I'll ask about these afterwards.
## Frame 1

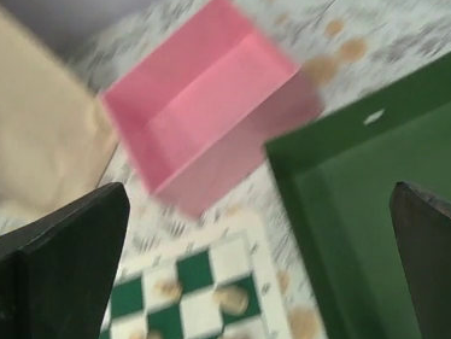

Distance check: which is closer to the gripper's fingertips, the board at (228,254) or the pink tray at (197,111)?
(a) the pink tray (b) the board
(b) the board
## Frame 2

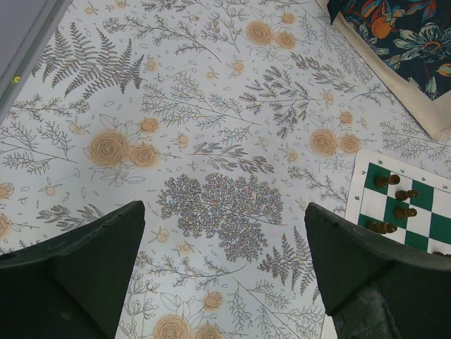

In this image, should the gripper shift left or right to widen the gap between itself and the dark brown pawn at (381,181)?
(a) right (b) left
(b) left
